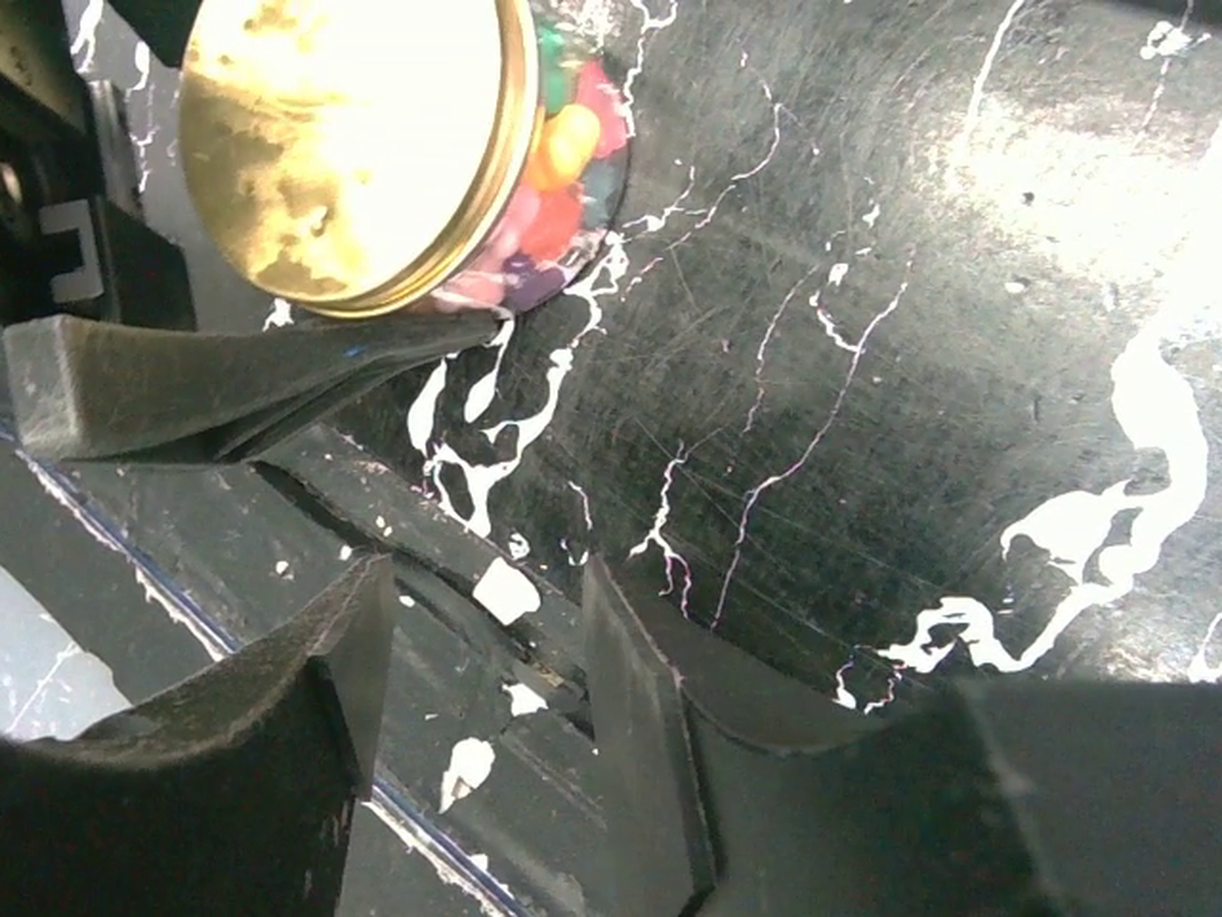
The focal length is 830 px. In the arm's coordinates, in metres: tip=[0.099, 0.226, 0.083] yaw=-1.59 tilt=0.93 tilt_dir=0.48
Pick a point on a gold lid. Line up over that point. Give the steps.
Gold lid: pixel (358, 104)
Where the gripper would land: (639, 519)
Gap right in the image: about -0.030 m
Gap up in the image: about 0.087 m
Image right, in the arm's axes = (cos(yaw), sin(yaw)) = (cos(-1.59), sin(-1.59)) = (-0.019, -1.000)
Image up, in the arm's axes = (-sin(yaw), cos(yaw)) = (1.000, -0.019)
Move = gap right * image right + gap up * image up = -0.030 * (-0.019, -1.000) + 0.087 * (1.000, -0.019) = (0.088, 0.028) m
Goal = tip + move = (0.099, 0.226) + (0.088, 0.028) = (0.187, 0.254) m
Distance to move = sqrt(0.088^2 + 0.028^2) = 0.092 m
Lined up already (within 0.02 m)? 0.092 >= 0.02, so no
